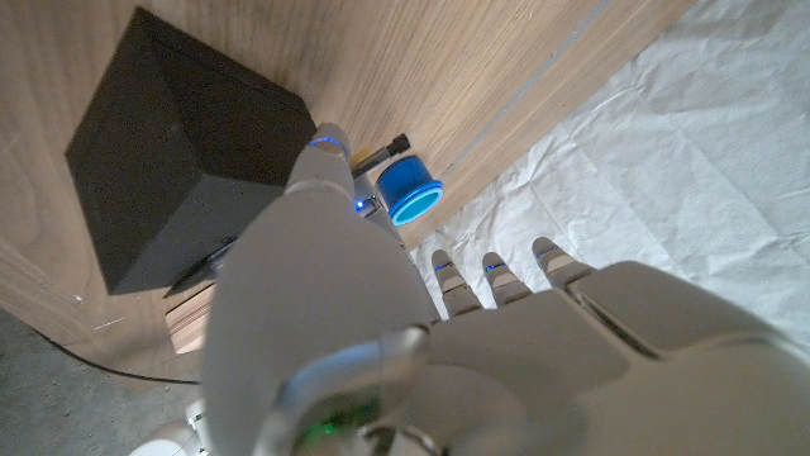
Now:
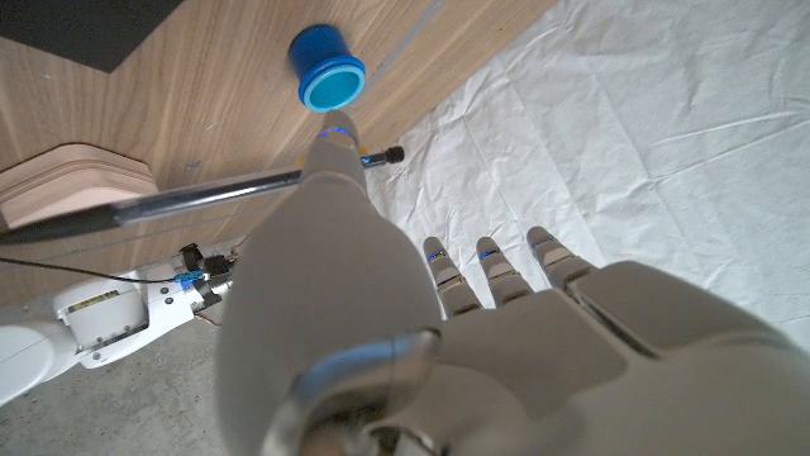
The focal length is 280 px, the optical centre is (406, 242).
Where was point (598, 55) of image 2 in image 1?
[681, 111]
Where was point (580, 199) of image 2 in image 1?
[684, 261]
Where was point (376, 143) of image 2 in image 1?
[442, 216]
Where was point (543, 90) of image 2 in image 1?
[619, 151]
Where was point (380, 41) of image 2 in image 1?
[451, 150]
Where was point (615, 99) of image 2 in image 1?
[713, 153]
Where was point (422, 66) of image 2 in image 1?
[487, 153]
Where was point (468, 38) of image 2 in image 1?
[532, 121]
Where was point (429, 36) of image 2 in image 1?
[495, 132]
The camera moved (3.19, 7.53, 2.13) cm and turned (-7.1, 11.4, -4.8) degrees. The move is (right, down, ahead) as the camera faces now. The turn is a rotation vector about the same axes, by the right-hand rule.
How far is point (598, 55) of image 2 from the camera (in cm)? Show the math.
Match in image 1: (681, 111)
Lens distortion: small, but non-square pixels can throw off triangulation
Depth ≈ 47.0 cm
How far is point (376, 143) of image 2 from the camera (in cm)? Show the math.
Match in image 1: (442, 216)
Lens distortion: small, but non-square pixels can throw off triangulation
Depth ≈ 70.7 cm
